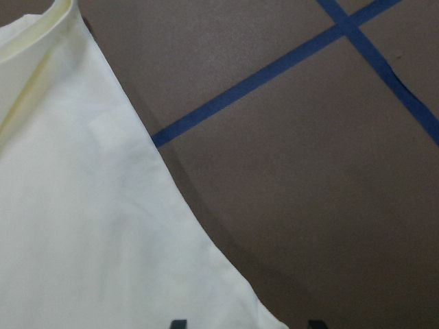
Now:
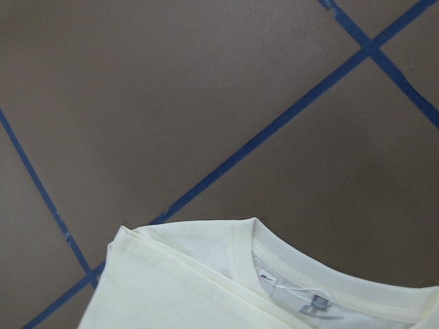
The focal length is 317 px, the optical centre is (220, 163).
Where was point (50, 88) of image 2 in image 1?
out of view
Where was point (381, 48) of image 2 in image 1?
[360, 27]
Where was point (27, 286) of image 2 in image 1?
out of view
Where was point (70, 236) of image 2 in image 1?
out of view
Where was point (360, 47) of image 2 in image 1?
[334, 23]
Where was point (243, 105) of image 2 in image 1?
[168, 78]
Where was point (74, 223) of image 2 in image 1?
out of view
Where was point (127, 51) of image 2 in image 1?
out of view
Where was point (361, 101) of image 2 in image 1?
[330, 90]
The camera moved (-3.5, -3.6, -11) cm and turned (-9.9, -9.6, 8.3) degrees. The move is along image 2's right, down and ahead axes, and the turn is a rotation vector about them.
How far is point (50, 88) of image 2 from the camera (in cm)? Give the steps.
Match in image 1: out of view, so can't triangulate
Estimated depth: about 41.9 cm
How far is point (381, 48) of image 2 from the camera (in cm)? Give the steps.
Match in image 1: (360, 27)
Lens distortion: small
Without the rotation = (360, 27) rotated by (9.9, 9.6, -8.3) degrees = (418, -90)
Disparity in y = -90 - 48 = -138 px
Pixels from centre = -90 - 163 = -253 px
Depth = (focal length * move down - pixels from centre * move ahead) / disparity = (317 * (-3.6) - (-253) * (-11)) / (-138) = (-1141.2 - 2783) / (-138) = -3924.2 / (-138) = 28.4 cm
